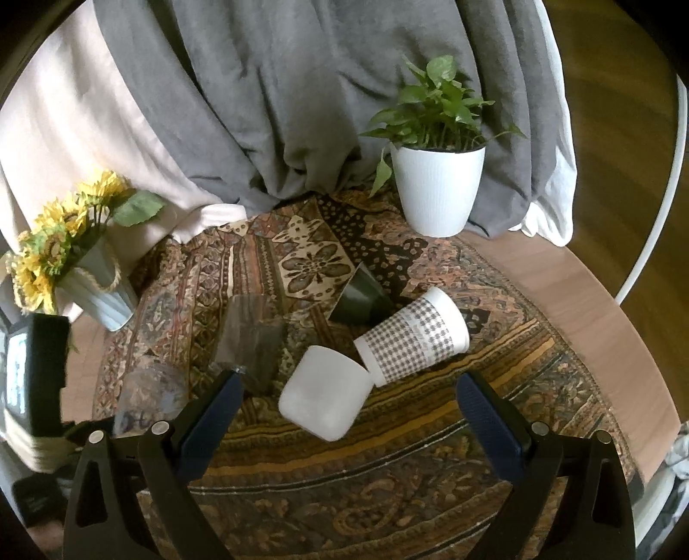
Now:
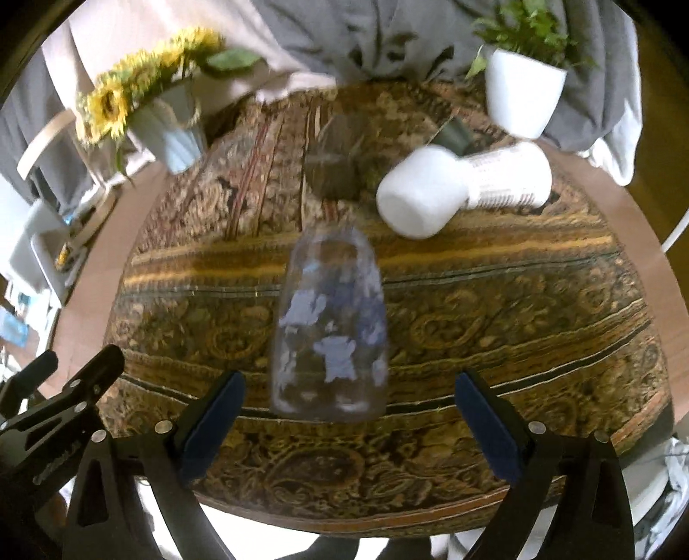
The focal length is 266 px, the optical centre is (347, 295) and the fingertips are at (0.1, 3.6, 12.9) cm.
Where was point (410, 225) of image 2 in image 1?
[317, 434]
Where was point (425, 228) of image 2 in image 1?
[333, 435]
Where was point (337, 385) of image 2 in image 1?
out of view
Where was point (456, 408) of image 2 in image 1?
out of view
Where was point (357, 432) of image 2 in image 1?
out of view
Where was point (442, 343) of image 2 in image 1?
[363, 529]
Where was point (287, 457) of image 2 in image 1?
out of view
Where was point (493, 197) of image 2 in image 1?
[402, 370]
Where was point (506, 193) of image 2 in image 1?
[416, 360]
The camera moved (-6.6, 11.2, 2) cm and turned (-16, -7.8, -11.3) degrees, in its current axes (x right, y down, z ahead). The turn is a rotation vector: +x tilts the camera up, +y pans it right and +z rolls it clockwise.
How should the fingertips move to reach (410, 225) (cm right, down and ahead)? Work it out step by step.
Same point in image 1: (317, 434)
Lens distortion: too large to triangulate
Estimated depth ≈ 21.0 cm
Right of the camera ≈ 5.2 cm
Down from the camera ≈ -5.8 cm
From the fingertips = (right, down, depth) − fingertips = (5.2, -5.8, 21.0) − (0.1, 3.6, 12.9) = (5.1, -9.4, 8.1) cm
Would closing now pinch that exact spot? no
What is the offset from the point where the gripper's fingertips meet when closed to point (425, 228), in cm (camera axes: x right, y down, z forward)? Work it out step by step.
Same point in image 1: (333, 435)
Lens distortion: too large to triangulate
Estimated depth ≈ 20.1 cm
Right of the camera ≈ 6.2 cm
Down from the camera ≈ -5.4 cm
From the fingertips = (right, down, depth) − fingertips = (6.2, -5.4, 20.1) − (0.1, 3.6, 12.9) = (6.1, -9.0, 7.2) cm
Would closing now pinch that exact spot? no
